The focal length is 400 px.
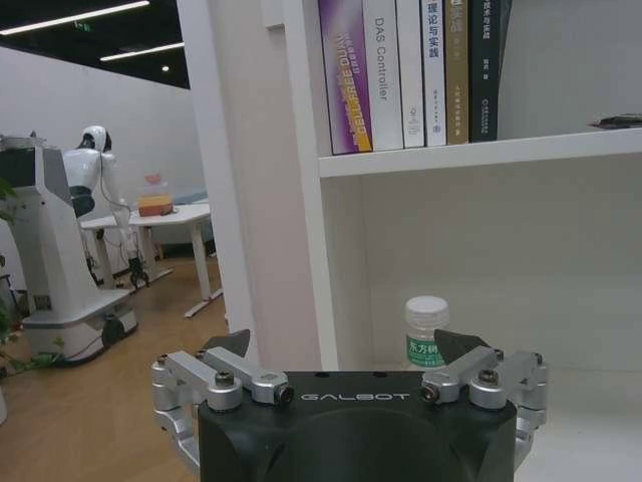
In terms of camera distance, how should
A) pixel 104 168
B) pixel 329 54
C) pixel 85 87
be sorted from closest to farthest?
1. pixel 329 54
2. pixel 104 168
3. pixel 85 87

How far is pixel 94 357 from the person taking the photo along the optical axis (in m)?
2.363

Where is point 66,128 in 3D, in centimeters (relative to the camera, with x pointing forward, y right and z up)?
(343.2, -223.9, 105.4)

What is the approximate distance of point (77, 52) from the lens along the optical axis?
5297mm

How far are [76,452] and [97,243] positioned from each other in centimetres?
182.7

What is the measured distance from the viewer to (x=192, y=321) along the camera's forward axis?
2.766 m

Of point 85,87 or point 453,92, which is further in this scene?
point 85,87

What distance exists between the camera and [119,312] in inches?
101.23

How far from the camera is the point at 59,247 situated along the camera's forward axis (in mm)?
2185

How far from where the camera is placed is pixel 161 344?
2461 millimetres

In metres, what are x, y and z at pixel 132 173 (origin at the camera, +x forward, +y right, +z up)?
(4.094, -1.969, 0.780)

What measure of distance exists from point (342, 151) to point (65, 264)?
2.336 metres

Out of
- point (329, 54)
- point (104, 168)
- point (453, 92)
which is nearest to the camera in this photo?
point (453, 92)

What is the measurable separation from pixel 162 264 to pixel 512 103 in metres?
4.330

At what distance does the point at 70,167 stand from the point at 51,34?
441.5 cm

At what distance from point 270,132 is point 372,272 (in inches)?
10.71

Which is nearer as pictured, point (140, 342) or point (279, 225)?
point (279, 225)

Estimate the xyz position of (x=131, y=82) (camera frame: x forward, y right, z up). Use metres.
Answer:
(4.193, -2.034, 1.772)

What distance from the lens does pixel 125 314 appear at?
2.612 meters

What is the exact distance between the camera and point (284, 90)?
1.937 feet

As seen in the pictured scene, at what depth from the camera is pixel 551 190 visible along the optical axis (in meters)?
0.532

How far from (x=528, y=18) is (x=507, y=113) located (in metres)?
0.115

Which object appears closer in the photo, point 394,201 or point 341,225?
point 341,225
